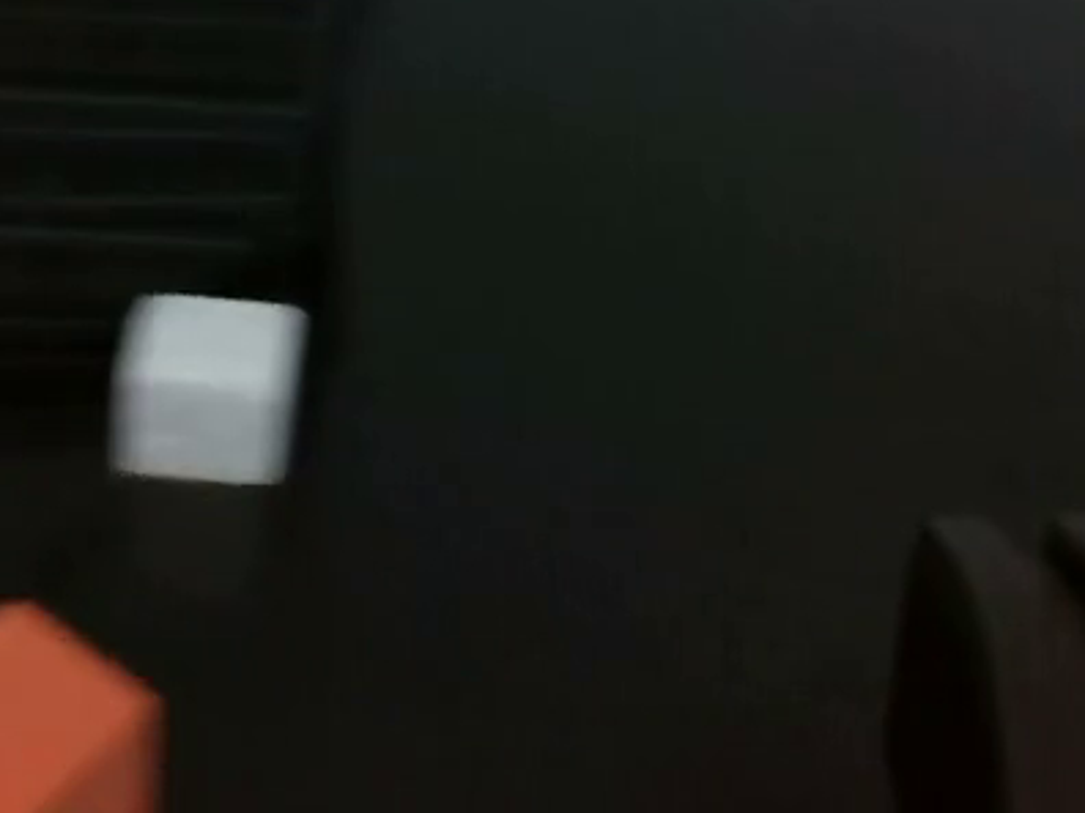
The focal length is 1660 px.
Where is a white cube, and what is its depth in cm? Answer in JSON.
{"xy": [204, 387], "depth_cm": 37.8}
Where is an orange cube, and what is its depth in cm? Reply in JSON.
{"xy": [17, 718], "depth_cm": 29.5}
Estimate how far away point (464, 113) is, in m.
0.523
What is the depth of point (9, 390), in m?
0.410
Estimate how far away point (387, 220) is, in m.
0.477
